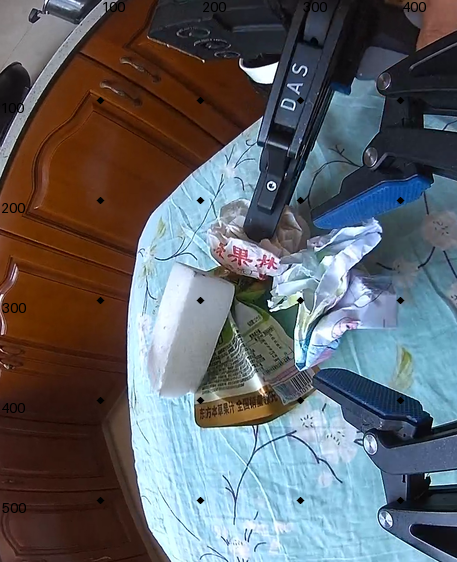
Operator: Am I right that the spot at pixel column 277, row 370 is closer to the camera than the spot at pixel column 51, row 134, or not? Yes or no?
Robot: yes
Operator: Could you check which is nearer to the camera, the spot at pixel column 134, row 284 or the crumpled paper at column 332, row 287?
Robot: From the camera's viewpoint, the closer of the spot at pixel column 134, row 284 and the crumpled paper at column 332, row 287 is the crumpled paper at column 332, row 287.
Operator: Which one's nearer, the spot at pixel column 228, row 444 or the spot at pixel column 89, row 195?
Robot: Out of the spot at pixel column 228, row 444 and the spot at pixel column 89, row 195, closest to the camera is the spot at pixel column 228, row 444.
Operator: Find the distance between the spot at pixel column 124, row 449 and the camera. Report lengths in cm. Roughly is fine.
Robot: As far as I can tell, the spot at pixel column 124, row 449 is 107 cm from the camera.
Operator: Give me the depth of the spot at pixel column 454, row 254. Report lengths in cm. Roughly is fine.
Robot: The camera is separated from the spot at pixel column 454, row 254 by 11 cm.
